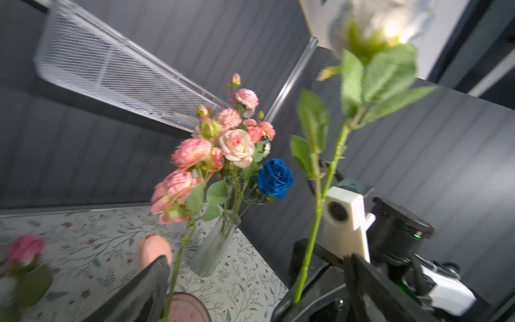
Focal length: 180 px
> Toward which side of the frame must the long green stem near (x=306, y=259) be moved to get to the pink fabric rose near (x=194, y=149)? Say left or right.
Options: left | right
left
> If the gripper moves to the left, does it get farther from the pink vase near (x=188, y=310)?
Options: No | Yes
No
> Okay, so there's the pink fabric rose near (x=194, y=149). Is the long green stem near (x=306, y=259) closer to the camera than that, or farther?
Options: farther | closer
closer
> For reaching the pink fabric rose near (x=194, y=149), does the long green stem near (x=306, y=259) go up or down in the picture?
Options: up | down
up
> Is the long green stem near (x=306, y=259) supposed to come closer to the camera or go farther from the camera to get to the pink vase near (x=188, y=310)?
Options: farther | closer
farther
